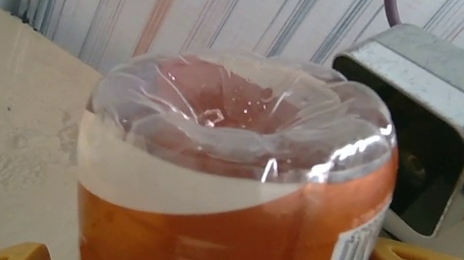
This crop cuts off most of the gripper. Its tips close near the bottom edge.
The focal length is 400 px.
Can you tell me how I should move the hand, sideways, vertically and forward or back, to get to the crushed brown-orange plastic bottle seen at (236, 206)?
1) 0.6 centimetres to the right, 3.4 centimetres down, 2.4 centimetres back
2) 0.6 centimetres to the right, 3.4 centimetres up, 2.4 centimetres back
2) 0.6 centimetres to the right, 3.4 centimetres up, 2.4 centimetres back
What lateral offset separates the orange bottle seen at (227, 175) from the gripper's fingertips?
0.4 centimetres to the right
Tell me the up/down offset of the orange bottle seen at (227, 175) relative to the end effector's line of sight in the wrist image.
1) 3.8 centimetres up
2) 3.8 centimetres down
1) 3.8 centimetres up
